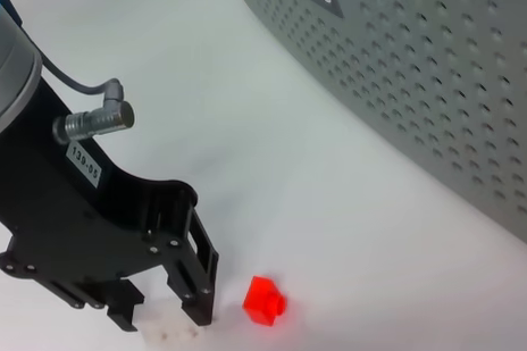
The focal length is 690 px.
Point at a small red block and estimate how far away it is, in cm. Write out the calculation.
Pixel: (264, 299)
Endpoints: (257, 324), (274, 281)
Size in pixels = sqrt((274 - 257)**2 + (324 - 281)**2) = 46 px
Real size ~ 2.0 cm
Distance from the camera = focal length * real size / size in pixels = 690 * 2.0 / 46 = 30.0 cm
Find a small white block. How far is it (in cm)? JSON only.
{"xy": [169, 335], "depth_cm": 32.2}
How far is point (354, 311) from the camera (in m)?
0.294
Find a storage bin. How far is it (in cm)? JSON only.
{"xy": [404, 11], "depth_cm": 22.9}
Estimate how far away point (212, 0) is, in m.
0.482
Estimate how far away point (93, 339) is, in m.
0.341
